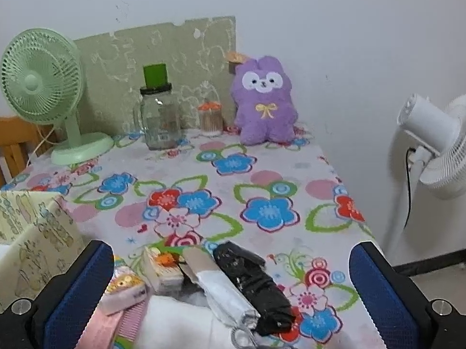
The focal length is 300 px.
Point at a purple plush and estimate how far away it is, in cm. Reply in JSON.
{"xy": [261, 88], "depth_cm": 62.9}
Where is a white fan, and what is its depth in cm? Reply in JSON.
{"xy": [459, 138], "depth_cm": 54.7}
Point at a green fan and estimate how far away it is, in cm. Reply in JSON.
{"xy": [42, 73], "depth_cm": 49.2}
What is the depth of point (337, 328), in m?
0.223
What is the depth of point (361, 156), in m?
0.809
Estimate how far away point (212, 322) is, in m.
0.209
